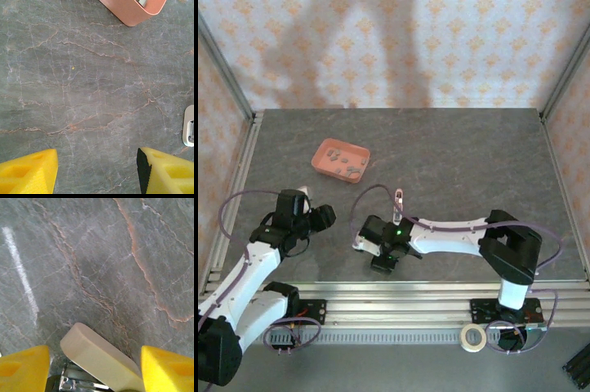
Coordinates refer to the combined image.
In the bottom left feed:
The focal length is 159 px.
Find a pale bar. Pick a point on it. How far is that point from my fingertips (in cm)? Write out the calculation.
Where the fingertips would meet: pixel (95, 353), depth ≈ 9.3 cm
Pale bar: pixel (101, 360), depth ≈ 9.5 cm
Ahead = object depth − fingertip depth = 9.5 − 9.3 = 0.2 cm
Right of the fingertips ≈ 0.4 cm
Down from the fingertips ≈ 0.5 cm
Distance = √(ahead² + right² + down²) = √(0.2² + 0.4² + 0.5²) = 0.7 cm
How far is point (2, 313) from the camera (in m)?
0.108
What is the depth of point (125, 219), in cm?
10.2
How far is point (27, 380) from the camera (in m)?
0.066
